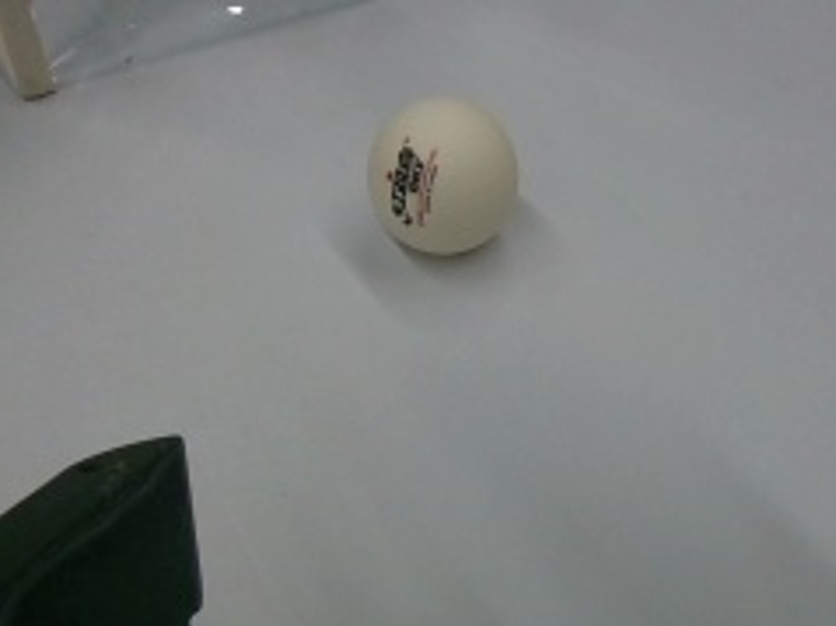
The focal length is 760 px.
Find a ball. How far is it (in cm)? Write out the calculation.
Location: (442, 173)
Endpoints: (442, 99), (442, 257)
Apparent size = 257 - 99 = 158 px
Physical size ~ 3.9 cm
Depth = focal length * physical size / apparent size = 760 * 3.9 / 158 = 18.8 cm
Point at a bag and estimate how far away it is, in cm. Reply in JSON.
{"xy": [19, 43], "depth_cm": 22.4}
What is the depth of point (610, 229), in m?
0.224
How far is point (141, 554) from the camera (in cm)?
7.4
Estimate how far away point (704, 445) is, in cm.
18.4
